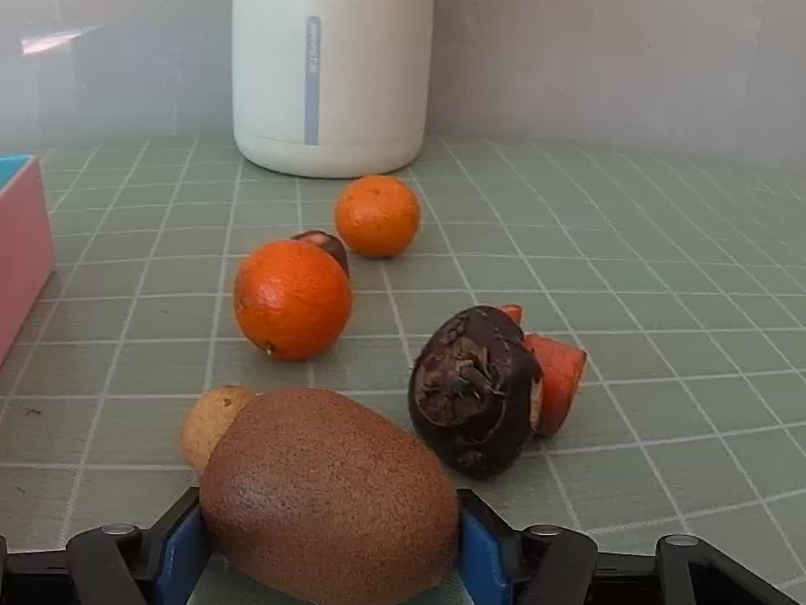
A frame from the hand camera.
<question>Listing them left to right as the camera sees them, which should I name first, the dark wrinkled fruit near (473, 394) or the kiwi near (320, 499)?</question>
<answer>the kiwi</answer>
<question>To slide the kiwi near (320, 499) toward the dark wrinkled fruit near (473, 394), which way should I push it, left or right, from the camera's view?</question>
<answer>right</answer>
